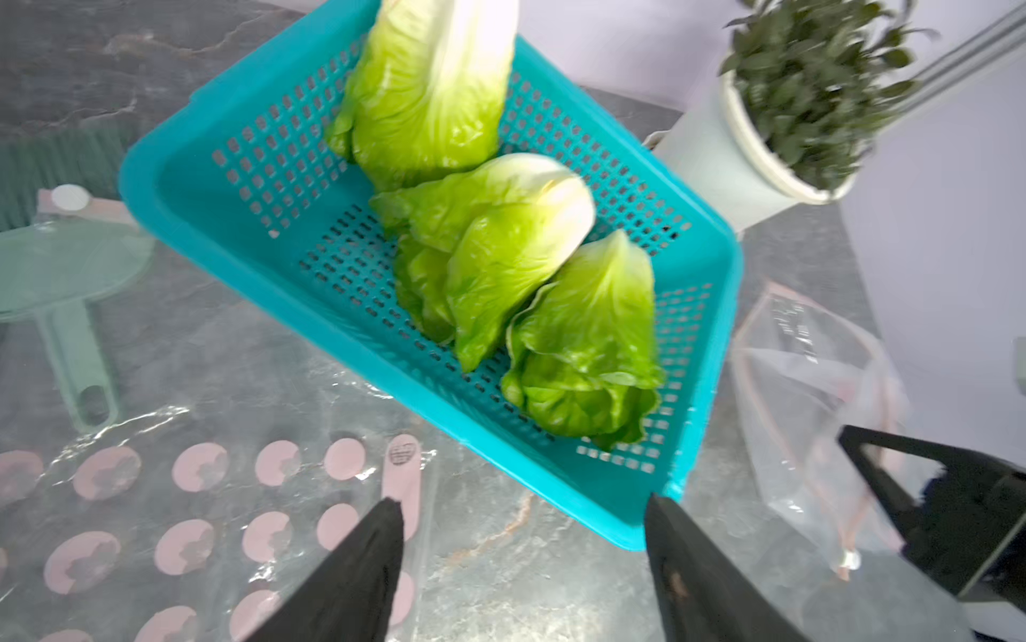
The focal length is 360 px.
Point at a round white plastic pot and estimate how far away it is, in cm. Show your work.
Location: (714, 150)
Endpoints: (687, 112), (795, 203)
Apparent span = √((795 - 687)² + (203 - 112)²) = 141 px
True span ≈ 13.1 cm
Depth = focal length × true span / apparent span = 360 × 13.1 / 141 = 33.4 cm
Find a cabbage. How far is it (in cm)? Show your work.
Location: (414, 128)
Endpoints: (349, 79), (503, 104)
Apparent span = √((503 - 349)² + (104 - 79)²) = 156 px
True span ≈ 10.4 cm
Depth = focal length × true span / apparent span = 360 × 10.4 / 156 = 24.0 cm
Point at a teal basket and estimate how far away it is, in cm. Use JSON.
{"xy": [236, 183], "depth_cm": 22.0}
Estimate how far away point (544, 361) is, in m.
0.256
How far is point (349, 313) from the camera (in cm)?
28.8
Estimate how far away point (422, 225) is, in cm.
22.7
